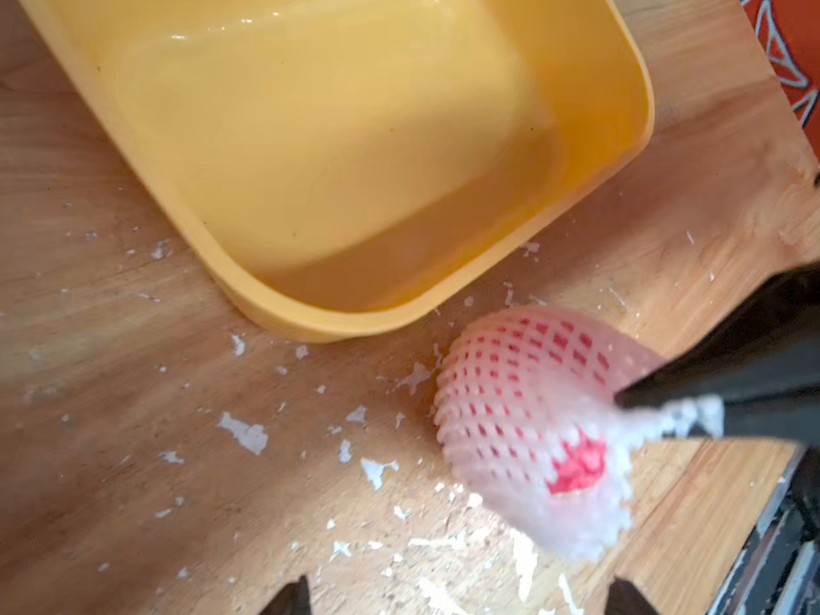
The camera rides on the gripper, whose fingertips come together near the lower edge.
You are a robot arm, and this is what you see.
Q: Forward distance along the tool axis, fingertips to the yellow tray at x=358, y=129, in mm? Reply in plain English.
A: The forward offset of the yellow tray at x=358, y=129 from the gripper's fingertips along the gripper's pointing direction is 179 millimetres.
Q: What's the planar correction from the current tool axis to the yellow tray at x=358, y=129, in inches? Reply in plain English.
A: The alignment correction needed for the yellow tray at x=358, y=129 in the gripper frame is 2.0 inches left and 3.3 inches up.
